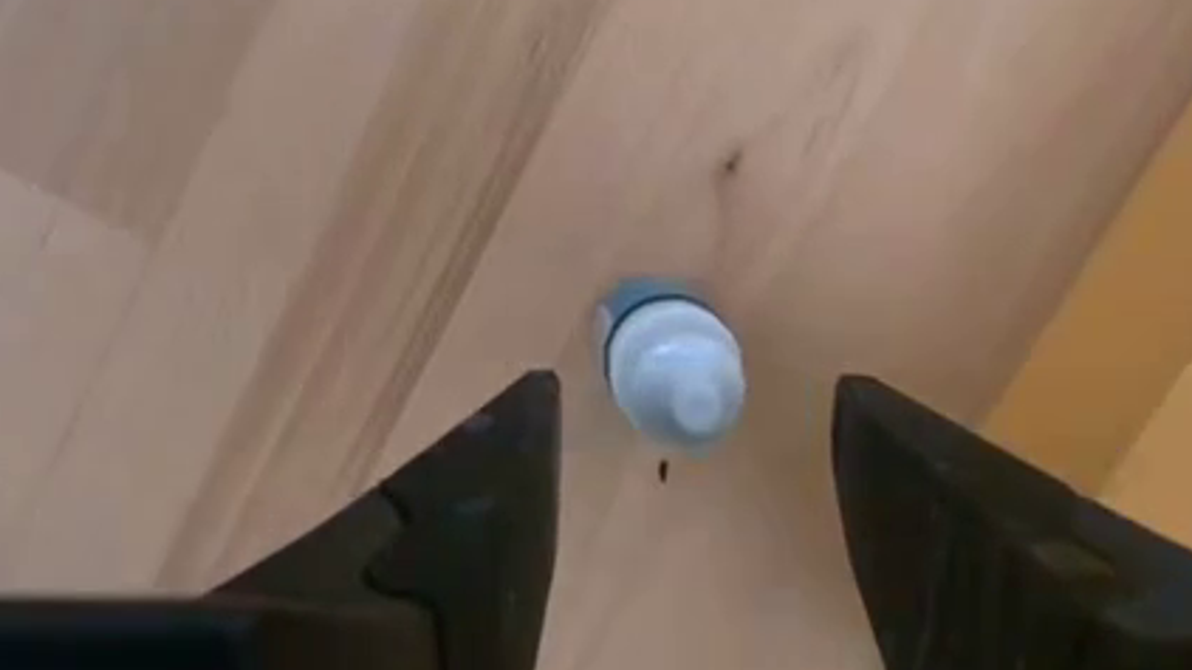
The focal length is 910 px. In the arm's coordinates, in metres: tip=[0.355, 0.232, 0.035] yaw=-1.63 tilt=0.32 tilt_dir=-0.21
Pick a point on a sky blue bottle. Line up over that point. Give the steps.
Sky blue bottle: at (670, 363)
Where the gripper would land: (709, 438)
Gap right in the picture ≈ -0.005 m
Gap up in the picture ≈ 0.009 m
Picture right, in the arm's axes = (cos(yaw), sin(yaw)) = (cos(-1.63), sin(-1.63)) = (-0.059, -0.998)
Picture up, in the arm's axes = (-sin(yaw), cos(yaw)) = (0.998, -0.059)
Move = gap right × picture right + gap up × picture up = -0.005 × (-0.059, -0.998) + 0.009 × (0.998, -0.059) = (0.009, 0.004) m
New position = tip + move = (0.355, 0.232) + (0.009, 0.004) = (0.364, 0.236) m
Distance to move = √(0.009² + 0.004²) = 0.010 m
Lined up already (within 0.02 m)? 0.010 < 0.02, so yes
